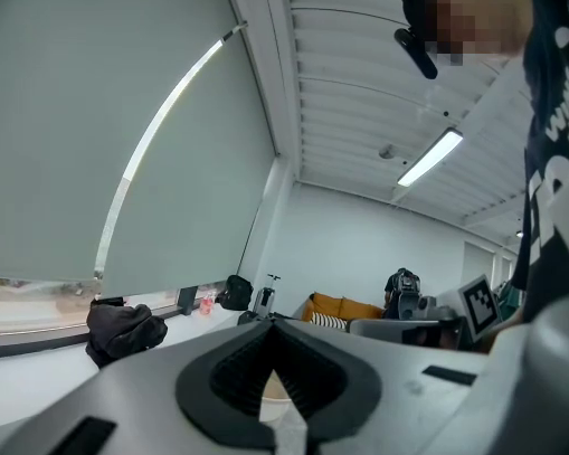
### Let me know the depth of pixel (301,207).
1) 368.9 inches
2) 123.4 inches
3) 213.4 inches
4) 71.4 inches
2

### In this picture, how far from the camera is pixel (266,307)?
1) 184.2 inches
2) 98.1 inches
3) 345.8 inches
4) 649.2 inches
2

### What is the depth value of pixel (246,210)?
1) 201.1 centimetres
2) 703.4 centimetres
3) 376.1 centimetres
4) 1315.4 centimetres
1

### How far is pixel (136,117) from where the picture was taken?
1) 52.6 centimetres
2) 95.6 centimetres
1

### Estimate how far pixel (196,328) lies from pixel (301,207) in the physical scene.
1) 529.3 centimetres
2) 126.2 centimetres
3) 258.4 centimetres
3

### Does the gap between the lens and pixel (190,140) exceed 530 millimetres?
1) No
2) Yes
2

